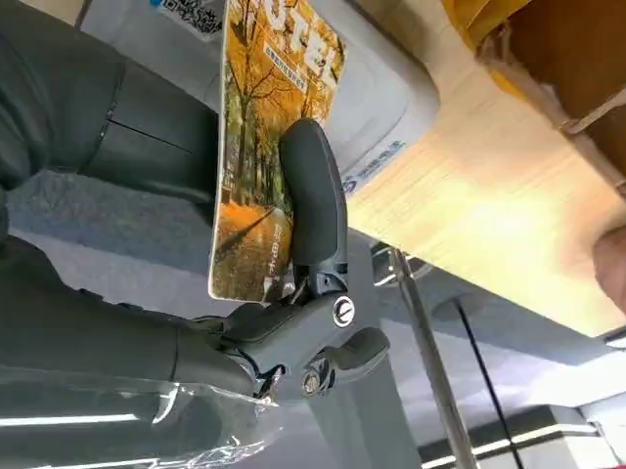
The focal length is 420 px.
* **pixel (577, 125) camera distance:** 113 mm.
* **pixel (363, 316) camera range:** 1301 mm.
* **pixel (613, 129) depth:** 128 mm.
* **range to pixel (596, 256):** 340 mm.
* **direct distance pixel (363, 316)–pixel (596, 256):** 992 mm.
* **pixel (613, 129) to pixel (518, 75) dist:** 40 mm.
* **pixel (518, 75) depth estimate:** 114 mm.
